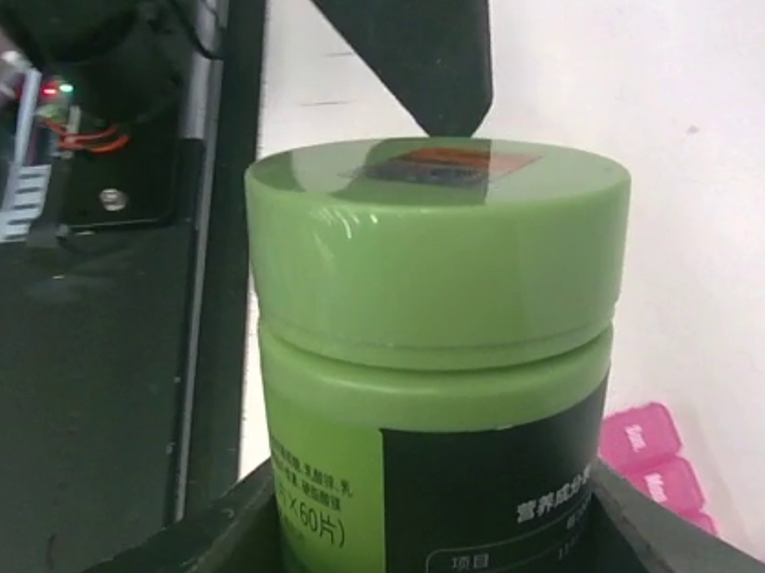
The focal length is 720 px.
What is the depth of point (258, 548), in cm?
10.1
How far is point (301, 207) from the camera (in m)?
0.077
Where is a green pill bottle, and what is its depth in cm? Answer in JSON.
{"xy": [436, 275], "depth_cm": 7.5}
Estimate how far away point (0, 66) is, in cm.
48.4
